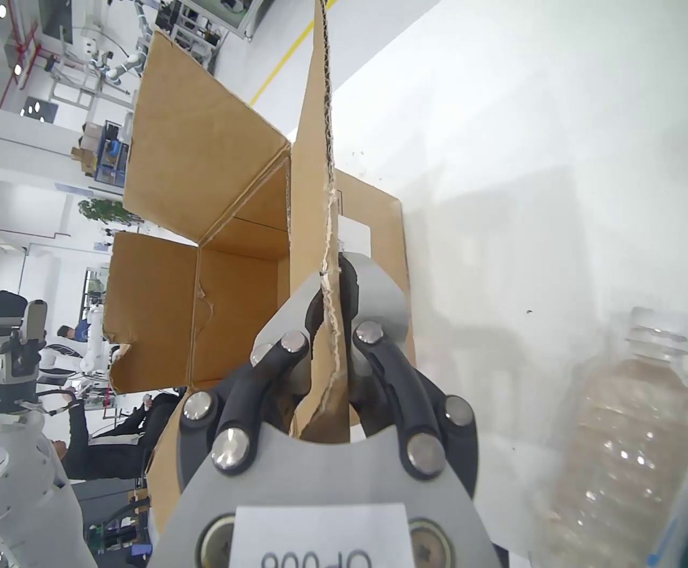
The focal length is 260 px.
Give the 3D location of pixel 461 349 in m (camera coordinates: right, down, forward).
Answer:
(0.122, 0.070, 0.245)

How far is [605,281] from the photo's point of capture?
17.1cm

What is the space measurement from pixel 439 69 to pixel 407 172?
12.4cm

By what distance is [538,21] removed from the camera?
20.8 centimetres

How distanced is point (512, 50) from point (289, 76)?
7.684 ft

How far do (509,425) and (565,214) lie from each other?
0.585ft

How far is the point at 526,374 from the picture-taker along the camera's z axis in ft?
0.665

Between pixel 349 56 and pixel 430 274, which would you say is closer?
pixel 430 274

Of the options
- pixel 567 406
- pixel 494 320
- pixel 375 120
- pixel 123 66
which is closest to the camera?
pixel 567 406

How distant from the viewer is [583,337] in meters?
0.178

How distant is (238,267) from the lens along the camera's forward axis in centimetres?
40.5

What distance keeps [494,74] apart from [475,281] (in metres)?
0.207

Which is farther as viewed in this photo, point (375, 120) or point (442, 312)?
point (375, 120)

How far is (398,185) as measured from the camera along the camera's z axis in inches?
12.70

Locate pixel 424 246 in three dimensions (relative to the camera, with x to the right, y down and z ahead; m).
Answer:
(0.100, -0.034, 0.287)

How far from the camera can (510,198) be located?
22.5cm

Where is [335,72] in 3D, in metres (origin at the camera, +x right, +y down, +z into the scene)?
(0.007, -1.269, 1.551)

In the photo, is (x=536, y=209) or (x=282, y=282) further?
(x=282, y=282)

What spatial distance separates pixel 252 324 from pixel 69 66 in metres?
7.002

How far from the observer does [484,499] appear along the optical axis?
0.213m

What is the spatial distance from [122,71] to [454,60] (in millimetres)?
5553

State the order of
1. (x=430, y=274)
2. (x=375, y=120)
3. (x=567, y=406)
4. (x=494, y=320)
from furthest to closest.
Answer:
(x=375, y=120) → (x=430, y=274) → (x=494, y=320) → (x=567, y=406)

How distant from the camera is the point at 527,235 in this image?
212 millimetres
